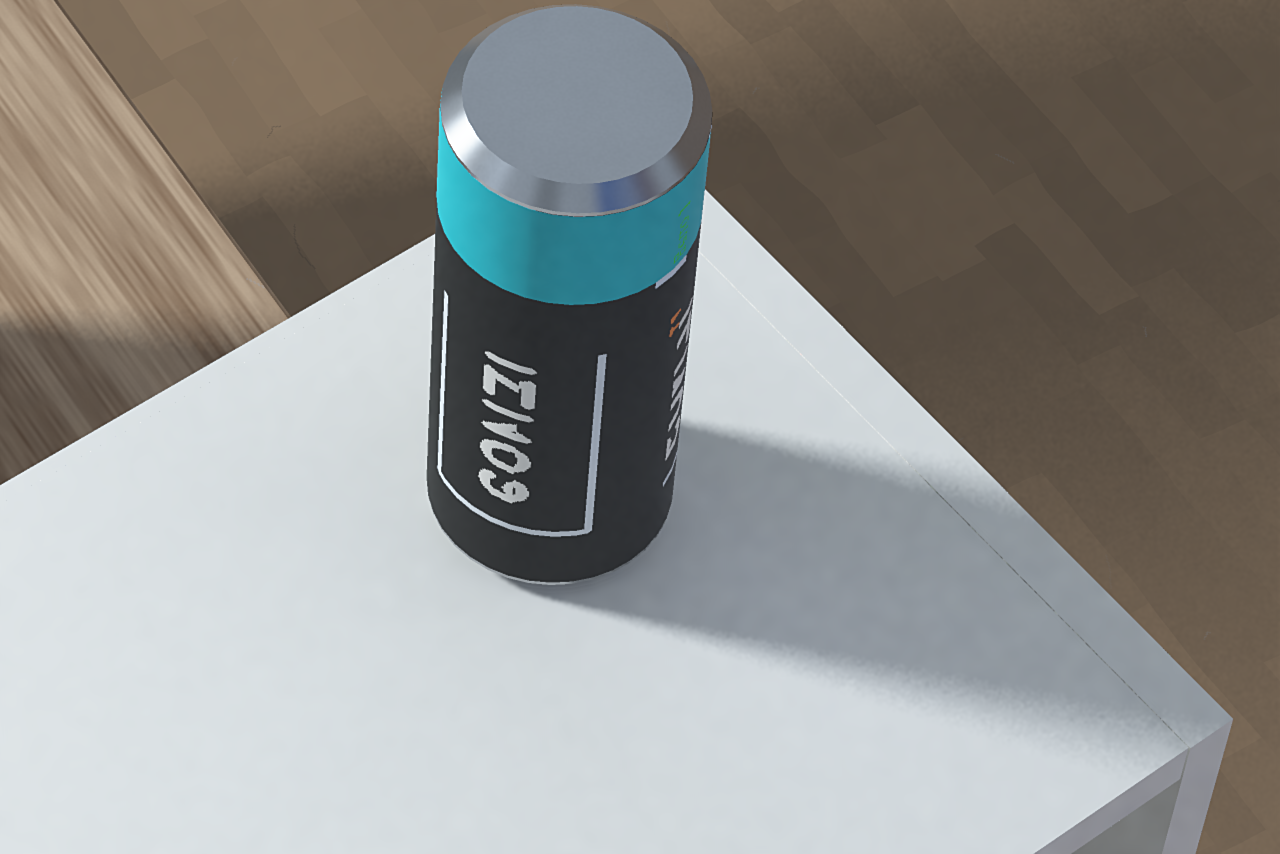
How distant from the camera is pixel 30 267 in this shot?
1.583 m

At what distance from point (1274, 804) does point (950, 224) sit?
1.155 ft

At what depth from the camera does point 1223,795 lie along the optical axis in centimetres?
221.4

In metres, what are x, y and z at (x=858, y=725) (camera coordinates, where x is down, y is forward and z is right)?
(0.063, 1.037, 0.046)

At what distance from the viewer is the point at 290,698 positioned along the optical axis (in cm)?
103.3

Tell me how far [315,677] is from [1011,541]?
0.154m

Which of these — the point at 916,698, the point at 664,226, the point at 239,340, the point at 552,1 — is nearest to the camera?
the point at 664,226

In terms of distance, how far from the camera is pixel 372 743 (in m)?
1.028

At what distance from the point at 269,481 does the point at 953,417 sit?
4.216 feet

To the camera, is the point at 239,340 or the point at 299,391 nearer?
the point at 299,391

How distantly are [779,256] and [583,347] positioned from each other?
4.604 feet

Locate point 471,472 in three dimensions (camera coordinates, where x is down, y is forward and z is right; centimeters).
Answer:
(0.9, 102.7, -3.5)

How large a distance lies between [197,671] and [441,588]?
0.182 feet

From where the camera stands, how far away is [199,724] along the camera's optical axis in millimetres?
1028

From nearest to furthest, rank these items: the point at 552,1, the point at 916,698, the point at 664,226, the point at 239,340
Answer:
the point at 664,226
the point at 916,698
the point at 239,340
the point at 552,1

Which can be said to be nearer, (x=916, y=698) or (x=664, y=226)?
(x=664, y=226)

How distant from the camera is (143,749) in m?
1.024

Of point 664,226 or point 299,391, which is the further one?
point 299,391

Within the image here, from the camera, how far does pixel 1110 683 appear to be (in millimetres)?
1047

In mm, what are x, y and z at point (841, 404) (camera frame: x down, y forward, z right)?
(-5, 1087, 44)

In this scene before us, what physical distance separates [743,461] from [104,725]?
0.152m

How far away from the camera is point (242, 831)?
1013mm

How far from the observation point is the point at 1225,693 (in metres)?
2.246
